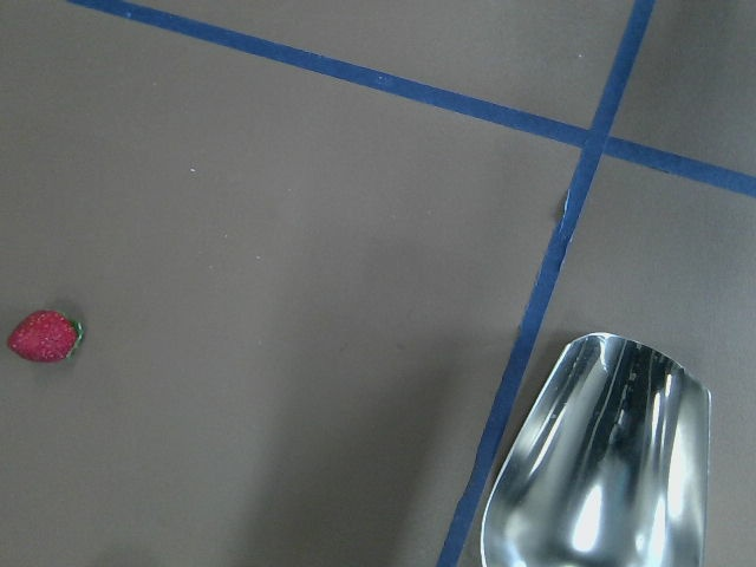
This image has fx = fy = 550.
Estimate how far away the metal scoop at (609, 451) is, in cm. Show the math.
Actual size ≈ 9.4 cm
Edge pixels: (512, 449), (708, 454)
Apparent size = √((708 − 512)² + (454 − 449)²) = 196 px
Distance = focal length × actual size ÷ apparent size = 550 × 9.4 ÷ 196 = 26.4 cm
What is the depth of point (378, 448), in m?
0.303
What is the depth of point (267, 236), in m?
0.317
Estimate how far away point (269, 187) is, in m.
0.317
